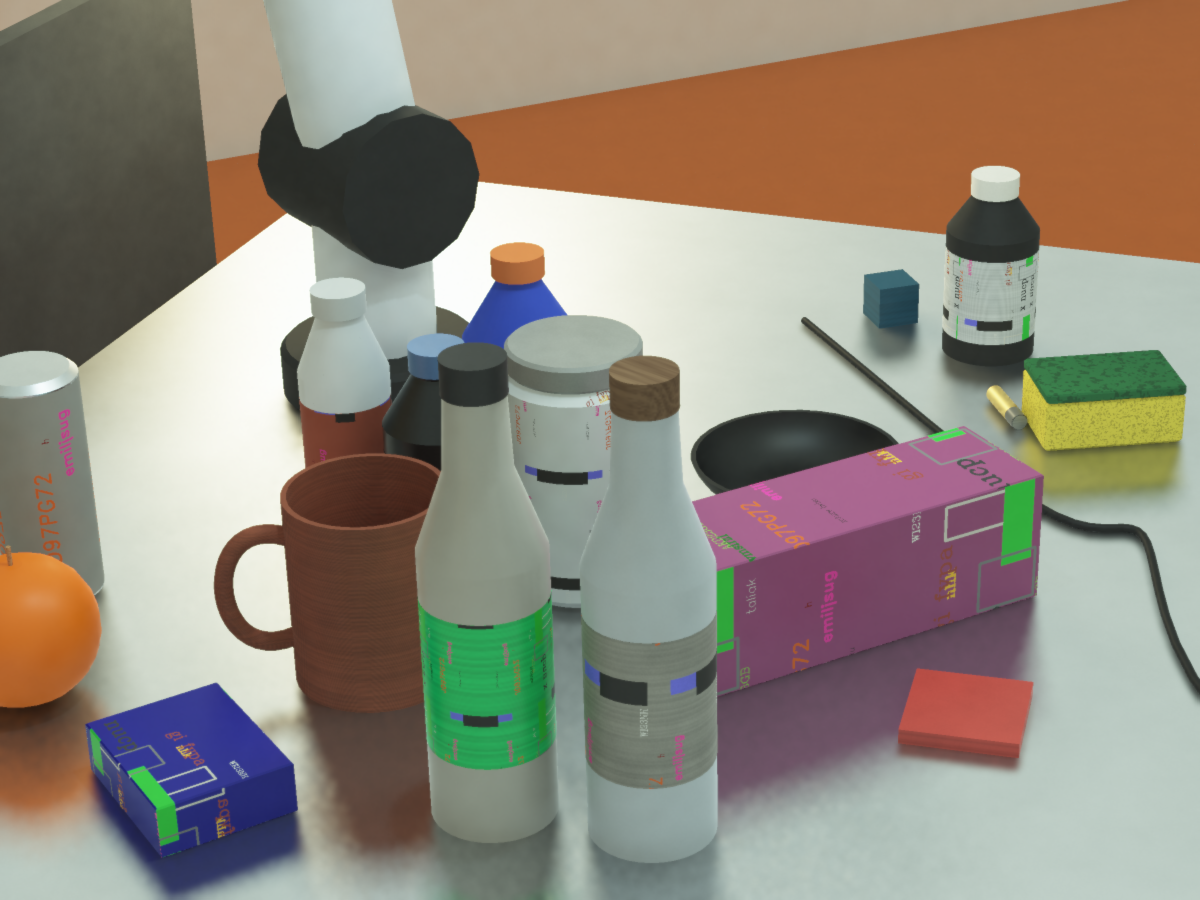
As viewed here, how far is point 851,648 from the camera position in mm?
1298

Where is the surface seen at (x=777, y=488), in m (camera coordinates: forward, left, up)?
(1.311, -0.092, -0.020)

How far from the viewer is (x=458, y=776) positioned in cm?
114.7

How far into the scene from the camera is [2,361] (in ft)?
4.365

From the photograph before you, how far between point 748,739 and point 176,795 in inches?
10.94

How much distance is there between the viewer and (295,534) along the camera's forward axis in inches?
48.58

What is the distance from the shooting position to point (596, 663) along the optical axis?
3.635 ft

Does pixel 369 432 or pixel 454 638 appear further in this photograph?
pixel 369 432

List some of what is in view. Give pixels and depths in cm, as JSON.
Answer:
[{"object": "bottle", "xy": [649, 635], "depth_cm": 108.9}]

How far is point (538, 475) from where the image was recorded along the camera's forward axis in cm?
131.5

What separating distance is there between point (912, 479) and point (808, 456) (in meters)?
0.180

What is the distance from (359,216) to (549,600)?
1.423ft

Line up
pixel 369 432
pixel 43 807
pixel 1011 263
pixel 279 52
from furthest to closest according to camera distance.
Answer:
pixel 1011 263, pixel 279 52, pixel 369 432, pixel 43 807

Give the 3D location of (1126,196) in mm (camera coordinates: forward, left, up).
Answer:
(4310, -898, 433)

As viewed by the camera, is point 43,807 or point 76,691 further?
point 76,691

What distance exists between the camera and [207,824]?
116.0 cm

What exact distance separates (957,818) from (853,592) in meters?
0.157

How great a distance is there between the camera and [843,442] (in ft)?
4.882
